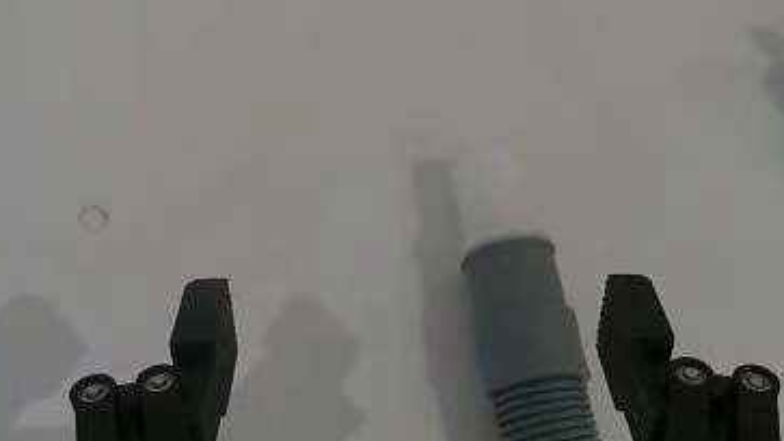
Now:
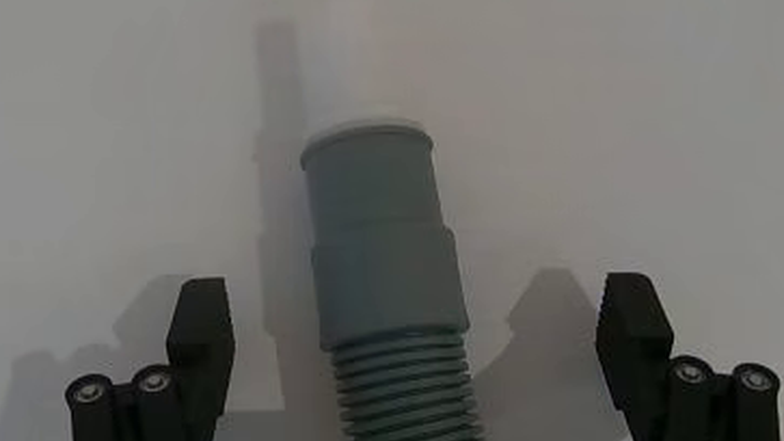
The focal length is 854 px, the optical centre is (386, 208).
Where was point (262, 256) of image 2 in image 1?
[424, 331]
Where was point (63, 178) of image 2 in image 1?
[276, 265]
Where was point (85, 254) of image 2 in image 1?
[295, 322]
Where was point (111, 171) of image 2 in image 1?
[311, 263]
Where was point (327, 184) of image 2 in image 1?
[492, 277]
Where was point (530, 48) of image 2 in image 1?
[602, 194]
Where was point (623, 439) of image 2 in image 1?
out of view
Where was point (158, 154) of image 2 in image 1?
[345, 252]
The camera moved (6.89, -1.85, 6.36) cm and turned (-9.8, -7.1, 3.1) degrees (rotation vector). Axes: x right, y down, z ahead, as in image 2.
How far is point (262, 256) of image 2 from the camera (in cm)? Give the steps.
In image 1: (424, 331)
Lens distortion: small
Without the rotation = (424, 331) rotated by (9.8, 7.1, -3.1) degrees = (533, 180)
Shift in x = 533 − 262 = 271 px
Pixels from centre = 533 − 386 = 147 px
Depth = (focal length × move right − pixels from centre × move ahead) ÷ shift = (854 × 6.89 − 147 × 6.36) ÷ 271 = (5884.06 − 934.92) ÷ 271 = 4949.14 ÷ 271 = 18.3 cm
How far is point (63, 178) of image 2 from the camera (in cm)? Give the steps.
In image 1: (276, 265)
Lens distortion: small
Without the rotation = (276, 265) rotated by (9.8, 7.1, -3.1) degrees = (382, 122)
Shift in x = 382 − 63 = 319 px
Pixels from centre = 382 − 386 = -4 px
Depth = (focal length × move right − pixels from centre × move ahead) ÷ shift = (854 × 6.89 − (-4) × 6.36) ÷ 319 = (5884.06 − (-25.44)) ÷ 319 = 5909.5 ÷ 319 = 18.5 cm
